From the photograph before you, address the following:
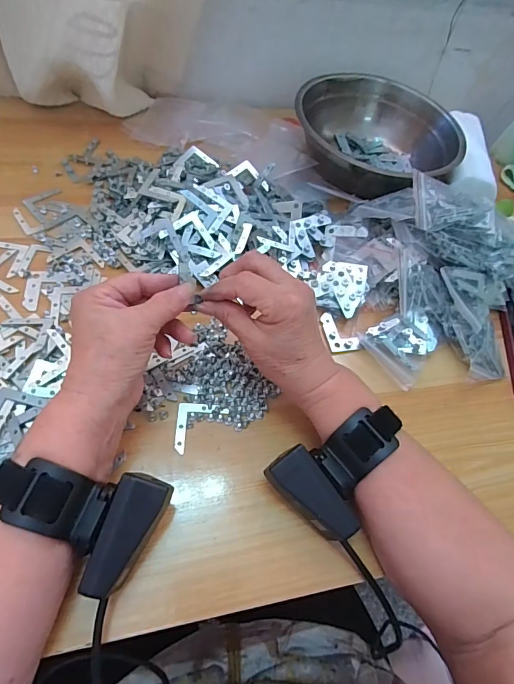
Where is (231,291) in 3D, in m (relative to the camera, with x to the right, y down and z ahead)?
(-0.018, -0.037, 0.291)

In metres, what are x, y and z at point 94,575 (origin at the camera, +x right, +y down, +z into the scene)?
(-0.095, 0.136, 0.236)

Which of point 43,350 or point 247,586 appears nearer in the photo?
point 247,586

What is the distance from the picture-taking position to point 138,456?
31.2cm

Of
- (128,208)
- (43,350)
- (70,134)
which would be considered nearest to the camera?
(43,350)

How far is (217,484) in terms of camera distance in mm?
311

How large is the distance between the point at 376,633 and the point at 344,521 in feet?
0.931

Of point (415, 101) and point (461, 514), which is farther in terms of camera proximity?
point (415, 101)

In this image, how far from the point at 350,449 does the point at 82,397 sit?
17.9 centimetres

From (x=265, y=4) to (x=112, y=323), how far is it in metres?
0.504

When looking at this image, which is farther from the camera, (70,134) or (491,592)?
(70,134)

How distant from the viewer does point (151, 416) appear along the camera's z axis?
1.079ft

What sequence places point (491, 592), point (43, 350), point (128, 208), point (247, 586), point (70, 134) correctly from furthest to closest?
point (70, 134) → point (128, 208) → point (43, 350) → point (247, 586) → point (491, 592)

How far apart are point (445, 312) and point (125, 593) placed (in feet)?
1.208

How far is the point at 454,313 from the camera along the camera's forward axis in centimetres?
40.3

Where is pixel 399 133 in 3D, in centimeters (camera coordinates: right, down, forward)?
(20.3, -29.8, 57.8)

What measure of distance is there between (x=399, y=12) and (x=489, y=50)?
6.81 inches

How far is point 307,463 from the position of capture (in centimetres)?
28.8

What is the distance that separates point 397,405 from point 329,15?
1.685 ft

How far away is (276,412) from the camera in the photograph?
34.7 centimetres

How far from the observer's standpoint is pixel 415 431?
36.0 centimetres

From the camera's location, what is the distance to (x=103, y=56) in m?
0.430

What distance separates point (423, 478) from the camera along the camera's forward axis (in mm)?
274
